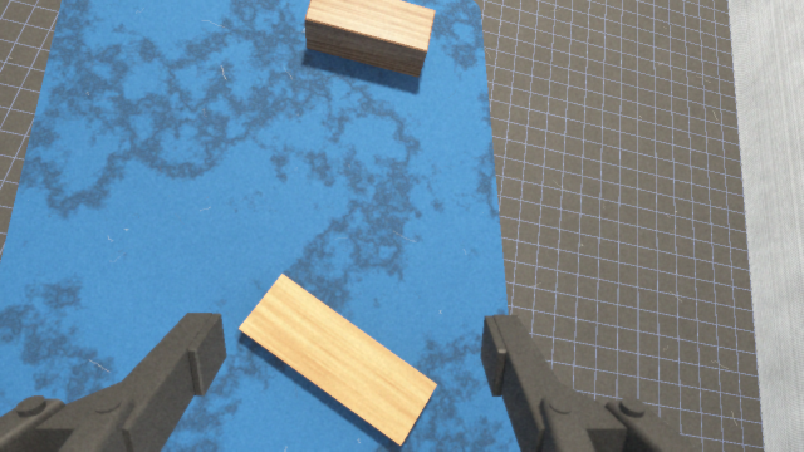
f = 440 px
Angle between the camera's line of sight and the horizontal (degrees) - 71°
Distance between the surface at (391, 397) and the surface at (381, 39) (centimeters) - 20 cm
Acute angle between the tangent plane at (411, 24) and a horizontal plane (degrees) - 0°
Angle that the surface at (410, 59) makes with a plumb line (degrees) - 0°
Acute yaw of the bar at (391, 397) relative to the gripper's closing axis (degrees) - 34°
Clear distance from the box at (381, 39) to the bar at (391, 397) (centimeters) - 15 cm
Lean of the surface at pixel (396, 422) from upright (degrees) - 90°
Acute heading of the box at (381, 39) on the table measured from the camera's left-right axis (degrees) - 10°
